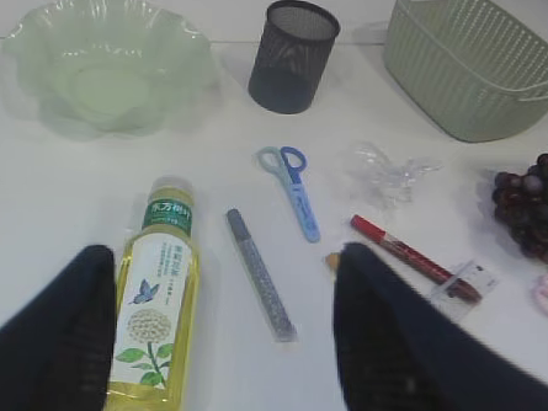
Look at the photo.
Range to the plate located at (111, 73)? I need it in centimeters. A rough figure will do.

about 69 cm

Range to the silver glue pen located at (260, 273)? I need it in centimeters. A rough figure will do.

about 51 cm

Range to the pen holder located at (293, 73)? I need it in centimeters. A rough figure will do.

about 66 cm

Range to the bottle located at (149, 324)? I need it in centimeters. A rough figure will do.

about 40 cm

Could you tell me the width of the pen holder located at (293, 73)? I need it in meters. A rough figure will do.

about 0.08 m

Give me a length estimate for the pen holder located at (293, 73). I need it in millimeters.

about 130 mm

